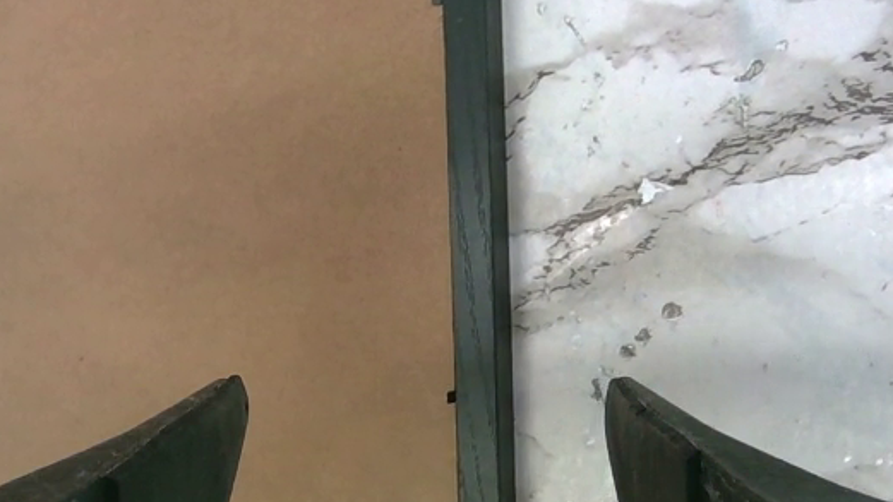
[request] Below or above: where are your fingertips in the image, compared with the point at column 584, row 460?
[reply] above
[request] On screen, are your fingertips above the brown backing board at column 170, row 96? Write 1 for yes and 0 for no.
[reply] 0
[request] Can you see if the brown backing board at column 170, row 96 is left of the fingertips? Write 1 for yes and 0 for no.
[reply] 1
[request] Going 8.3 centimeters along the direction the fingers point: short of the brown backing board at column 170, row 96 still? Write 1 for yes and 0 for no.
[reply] 1
